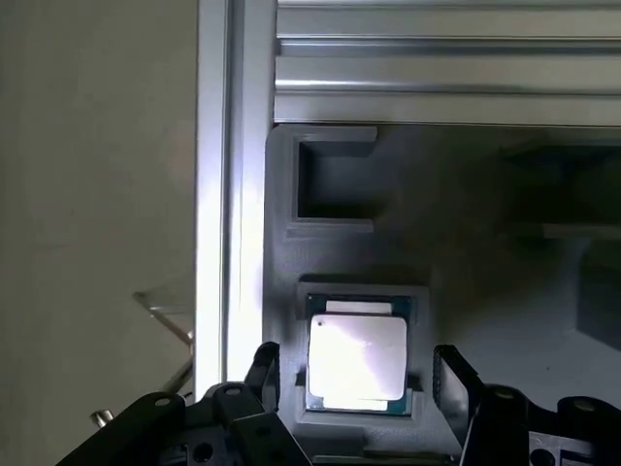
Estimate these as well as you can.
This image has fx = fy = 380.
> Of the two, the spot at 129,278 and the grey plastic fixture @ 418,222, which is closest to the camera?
grey plastic fixture @ 418,222
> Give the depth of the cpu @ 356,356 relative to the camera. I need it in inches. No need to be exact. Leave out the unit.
6
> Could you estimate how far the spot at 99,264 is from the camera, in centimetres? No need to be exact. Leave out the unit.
101
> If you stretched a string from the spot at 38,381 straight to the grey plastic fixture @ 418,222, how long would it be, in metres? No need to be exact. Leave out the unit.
1.24
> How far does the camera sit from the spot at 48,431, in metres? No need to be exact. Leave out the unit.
1.05
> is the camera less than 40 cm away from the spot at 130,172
no
